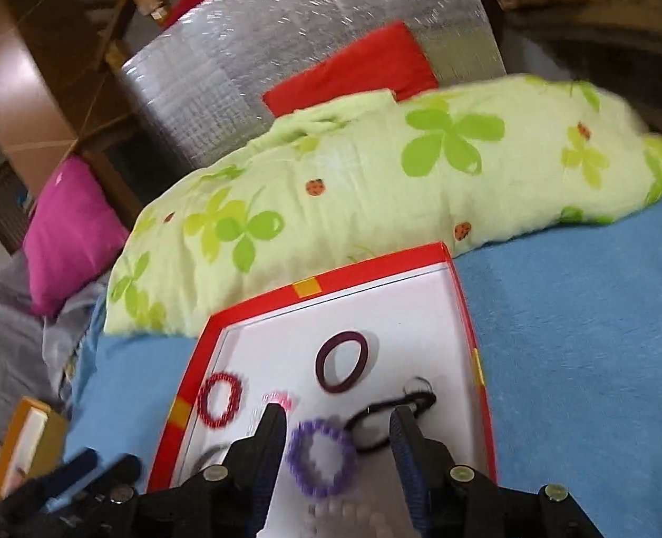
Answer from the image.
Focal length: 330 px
- the surface at (245, 468) depth value (centimeters): 7.5
- the surface at (504, 507) camera depth (centimeters): 5.8
- depth reading for the surface at (314, 354) (centimeters): 27.0
- lens-to-surface at (544, 176) distance (centimeters): 23.1
- the surface at (282, 127) camera range (centimeters): 68.0
- closer to camera (the surface at (310, 504) vs the surface at (426, 124)): surface at (310, 504)
